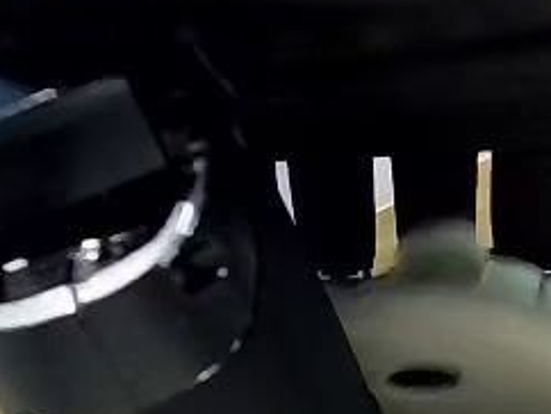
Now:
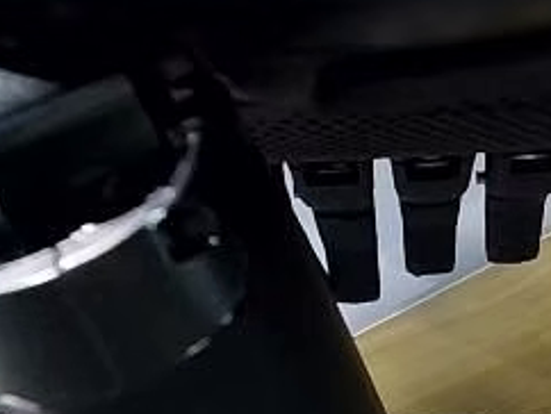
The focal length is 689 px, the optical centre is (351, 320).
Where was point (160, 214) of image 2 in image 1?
moved
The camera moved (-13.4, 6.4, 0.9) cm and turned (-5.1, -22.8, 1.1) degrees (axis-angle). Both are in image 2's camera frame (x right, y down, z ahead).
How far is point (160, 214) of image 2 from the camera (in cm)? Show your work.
In image 1: it moved, so can't triangulate
Depth ≈ 4.9 cm
